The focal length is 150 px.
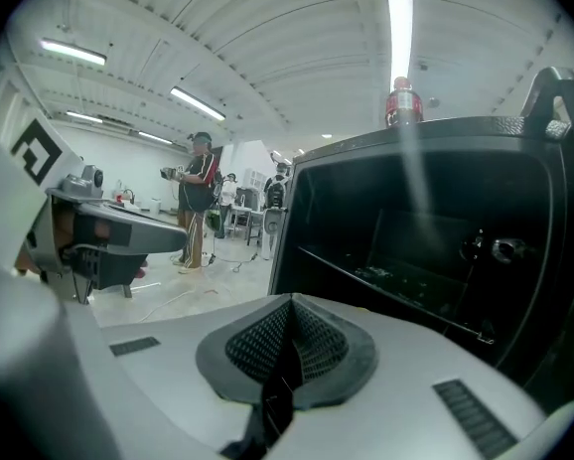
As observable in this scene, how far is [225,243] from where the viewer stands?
122.50 inches

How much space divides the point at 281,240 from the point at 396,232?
31.2 centimetres

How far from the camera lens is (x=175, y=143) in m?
4.35

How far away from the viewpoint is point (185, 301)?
117.9 centimetres

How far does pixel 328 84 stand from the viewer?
166.4cm

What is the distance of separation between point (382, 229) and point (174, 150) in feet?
21.93

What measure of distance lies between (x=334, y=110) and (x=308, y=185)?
9.866 ft

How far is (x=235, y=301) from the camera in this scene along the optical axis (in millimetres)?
1392

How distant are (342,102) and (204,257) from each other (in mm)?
3425

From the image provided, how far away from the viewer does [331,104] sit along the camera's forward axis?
6.907ft

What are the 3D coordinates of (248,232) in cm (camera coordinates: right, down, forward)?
(-85.6, 6.9, 332.2)

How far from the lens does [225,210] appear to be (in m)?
3.35

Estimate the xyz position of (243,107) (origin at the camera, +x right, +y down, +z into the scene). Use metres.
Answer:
(-0.897, -2.458, 2.470)

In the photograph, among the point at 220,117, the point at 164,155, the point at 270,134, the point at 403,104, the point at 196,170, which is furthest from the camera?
the point at 164,155

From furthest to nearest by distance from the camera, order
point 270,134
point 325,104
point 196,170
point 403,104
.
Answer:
point 270,134 → point 325,104 → point 196,170 → point 403,104

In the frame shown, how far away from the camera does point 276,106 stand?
8.047 ft

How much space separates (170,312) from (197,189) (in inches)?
51.47

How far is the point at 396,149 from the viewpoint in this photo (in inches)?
4.49

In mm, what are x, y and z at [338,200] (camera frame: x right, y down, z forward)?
(107, -62, 301)

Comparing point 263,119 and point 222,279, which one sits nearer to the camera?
point 222,279

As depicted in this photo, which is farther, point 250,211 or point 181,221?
point 250,211

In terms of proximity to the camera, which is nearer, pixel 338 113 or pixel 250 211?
pixel 338 113

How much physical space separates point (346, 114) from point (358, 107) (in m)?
0.31
